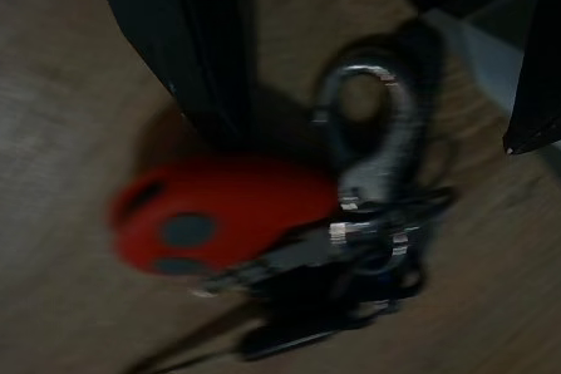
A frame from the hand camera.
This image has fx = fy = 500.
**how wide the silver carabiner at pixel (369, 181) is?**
approximately 2.2 centimeters

